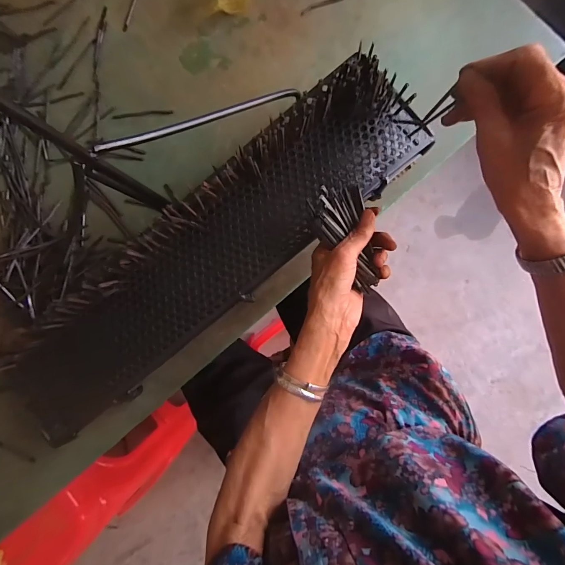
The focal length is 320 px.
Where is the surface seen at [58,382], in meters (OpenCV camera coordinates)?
(-0.295, 0.131, 0.417)

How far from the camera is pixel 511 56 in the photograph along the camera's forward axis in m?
0.242

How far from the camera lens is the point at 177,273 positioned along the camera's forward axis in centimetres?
39.7

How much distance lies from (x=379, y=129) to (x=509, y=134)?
0.509 ft

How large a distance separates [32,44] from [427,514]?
2.566ft

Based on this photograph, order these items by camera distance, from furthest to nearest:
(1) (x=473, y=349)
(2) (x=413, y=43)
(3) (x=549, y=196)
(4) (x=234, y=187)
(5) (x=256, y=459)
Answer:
(1) (x=473, y=349)
(2) (x=413, y=43)
(4) (x=234, y=187)
(5) (x=256, y=459)
(3) (x=549, y=196)

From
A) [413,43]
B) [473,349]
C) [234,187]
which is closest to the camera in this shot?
[234,187]

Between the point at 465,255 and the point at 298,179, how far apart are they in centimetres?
86.4

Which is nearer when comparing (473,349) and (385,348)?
(385,348)

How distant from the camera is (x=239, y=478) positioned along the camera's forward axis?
0.331 meters

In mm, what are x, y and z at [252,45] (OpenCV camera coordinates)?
(-47, -360, 472)

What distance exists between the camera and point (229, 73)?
0.471 meters

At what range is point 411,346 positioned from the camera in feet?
1.546

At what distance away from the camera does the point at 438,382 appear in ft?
1.425

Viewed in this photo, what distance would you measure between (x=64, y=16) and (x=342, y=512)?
756mm

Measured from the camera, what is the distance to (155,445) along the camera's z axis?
894 millimetres

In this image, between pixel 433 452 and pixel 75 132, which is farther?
pixel 75 132

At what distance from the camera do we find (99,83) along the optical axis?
47.9 centimetres

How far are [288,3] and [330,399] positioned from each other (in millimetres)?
576

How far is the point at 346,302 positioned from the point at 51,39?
0.609 m

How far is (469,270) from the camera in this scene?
1055 millimetres

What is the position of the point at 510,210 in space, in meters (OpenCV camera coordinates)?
(0.193, -0.062, 0.280)

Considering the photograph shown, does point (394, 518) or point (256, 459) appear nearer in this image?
point (394, 518)
